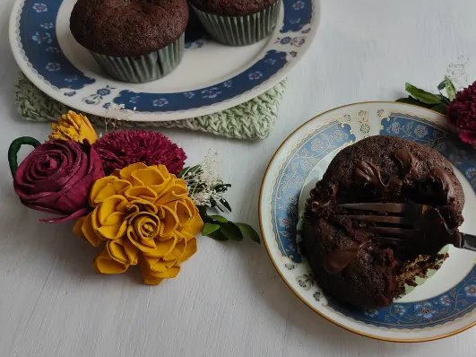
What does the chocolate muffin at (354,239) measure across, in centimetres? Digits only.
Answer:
8.4
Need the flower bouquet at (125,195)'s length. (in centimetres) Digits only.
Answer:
14.9
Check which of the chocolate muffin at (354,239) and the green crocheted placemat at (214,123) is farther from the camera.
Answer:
green crocheted placemat
